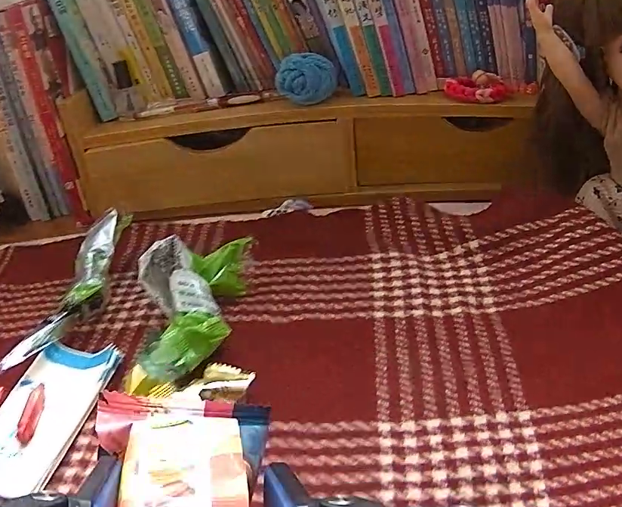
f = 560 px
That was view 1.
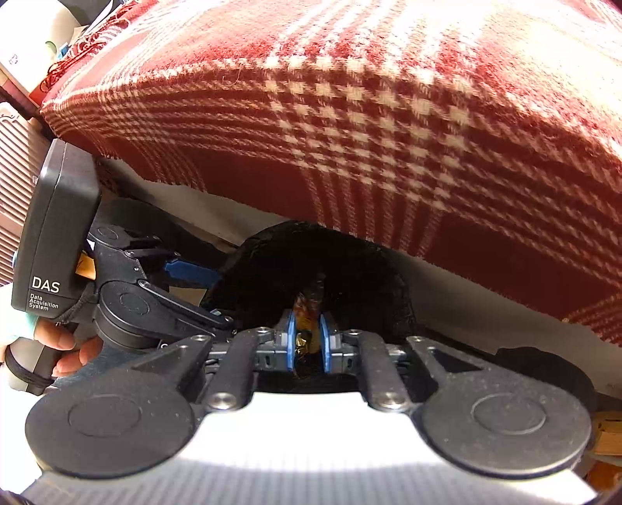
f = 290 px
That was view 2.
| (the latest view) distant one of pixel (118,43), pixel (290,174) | pixel (118,43) |
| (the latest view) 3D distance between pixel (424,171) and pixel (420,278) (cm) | 25.0 |
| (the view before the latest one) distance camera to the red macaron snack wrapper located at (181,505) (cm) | 11.2 |
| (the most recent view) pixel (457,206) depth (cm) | 12.1 |
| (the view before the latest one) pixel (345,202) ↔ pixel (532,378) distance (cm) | 25.6 |
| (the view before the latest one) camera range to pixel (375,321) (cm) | 35.0 |
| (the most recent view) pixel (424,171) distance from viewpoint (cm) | 11.4 |
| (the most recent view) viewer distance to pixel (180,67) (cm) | 13.2 |
